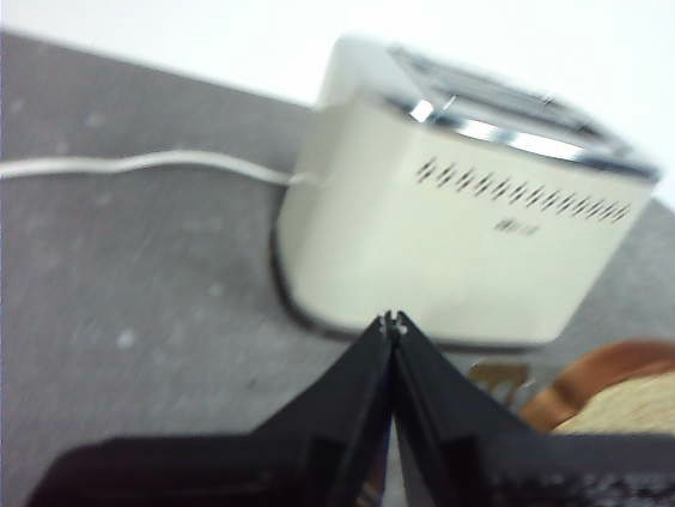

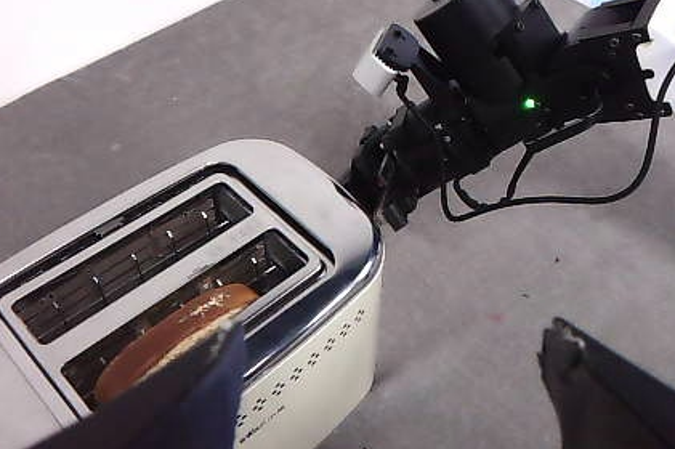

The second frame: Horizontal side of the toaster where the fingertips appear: right
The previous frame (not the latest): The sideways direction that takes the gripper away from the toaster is left.
